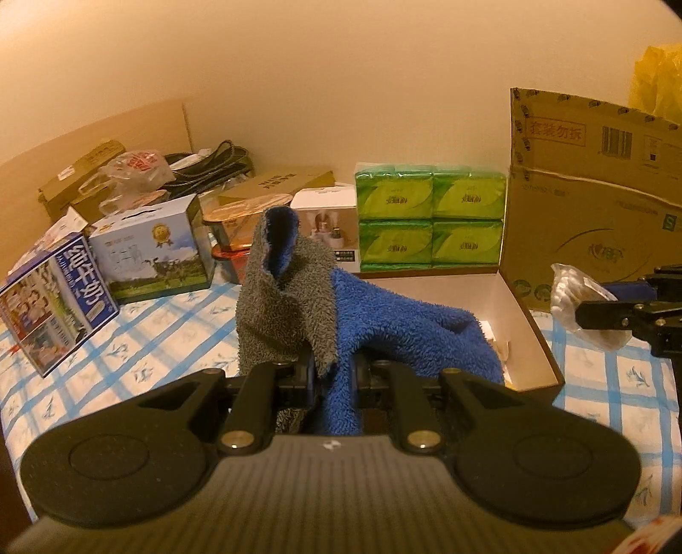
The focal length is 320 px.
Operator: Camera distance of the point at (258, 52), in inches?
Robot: 43.2 inches
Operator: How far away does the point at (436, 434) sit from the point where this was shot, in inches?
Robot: 2.4 inches
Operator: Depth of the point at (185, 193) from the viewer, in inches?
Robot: 43.5 inches
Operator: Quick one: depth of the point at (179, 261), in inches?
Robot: 26.6 inches
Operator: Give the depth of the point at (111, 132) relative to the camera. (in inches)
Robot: 44.5 inches
